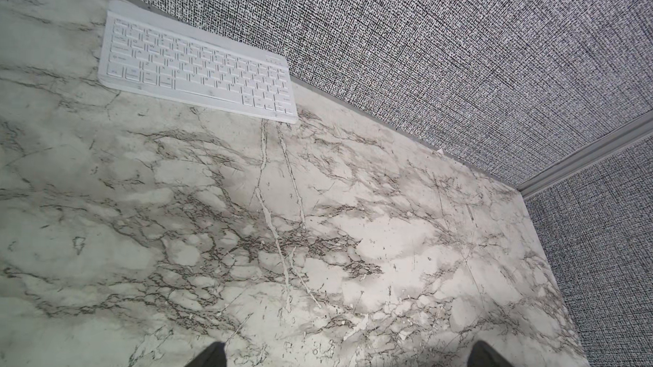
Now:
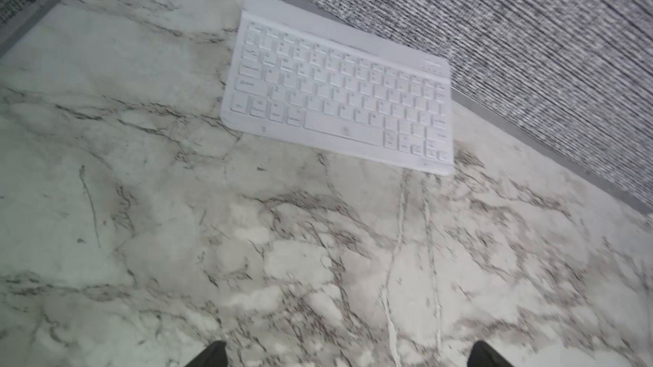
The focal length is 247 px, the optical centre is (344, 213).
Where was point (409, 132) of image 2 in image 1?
[262, 97]
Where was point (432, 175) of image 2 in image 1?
[284, 123]
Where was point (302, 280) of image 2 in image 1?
[189, 184]
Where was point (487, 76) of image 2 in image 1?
[314, 67]
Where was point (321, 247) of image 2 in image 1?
[202, 164]
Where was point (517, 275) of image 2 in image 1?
[353, 180]
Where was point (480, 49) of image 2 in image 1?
[302, 48]
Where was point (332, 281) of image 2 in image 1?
[214, 184]
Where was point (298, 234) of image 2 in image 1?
[181, 156]
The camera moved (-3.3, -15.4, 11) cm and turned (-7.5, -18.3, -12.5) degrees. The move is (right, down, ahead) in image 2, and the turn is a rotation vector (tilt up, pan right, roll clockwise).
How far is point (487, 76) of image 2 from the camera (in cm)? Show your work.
Same point in image 1: (314, 67)
Lens distortion: small, but non-square pixels can throw off triangulation
Depth by eye ≈ 32.5 cm
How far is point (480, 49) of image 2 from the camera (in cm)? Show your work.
Same point in image 1: (302, 48)
Lens distortion: small, but non-square pixels can throw off triangulation
Depth by eye ≈ 30.2 cm
